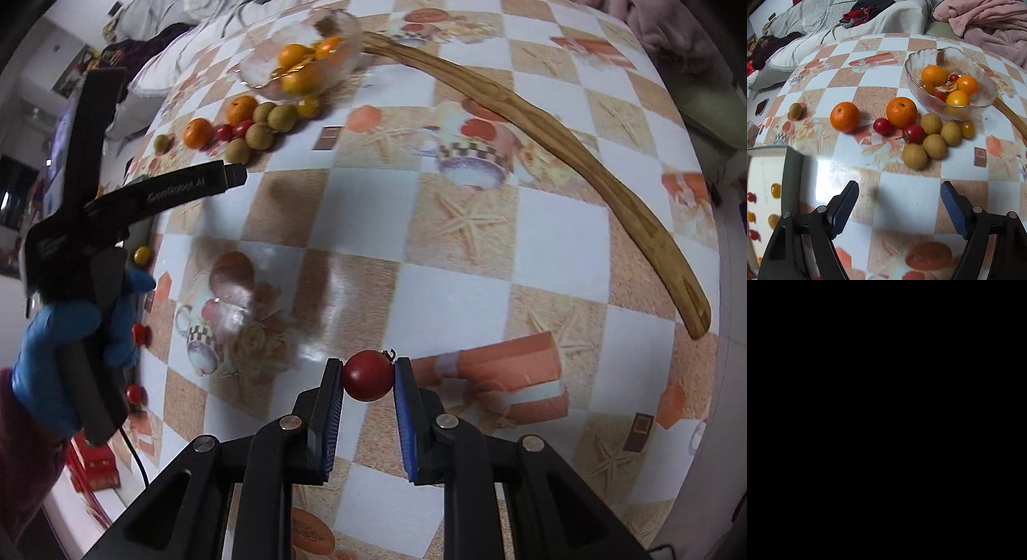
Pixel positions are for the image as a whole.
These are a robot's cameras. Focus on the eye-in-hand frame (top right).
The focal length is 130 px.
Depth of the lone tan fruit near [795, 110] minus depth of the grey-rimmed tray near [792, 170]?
about 0.046 m
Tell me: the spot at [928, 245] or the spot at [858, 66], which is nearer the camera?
the spot at [928, 245]
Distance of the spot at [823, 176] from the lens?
about 0.149 m
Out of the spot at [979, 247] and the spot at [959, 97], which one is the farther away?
the spot at [959, 97]
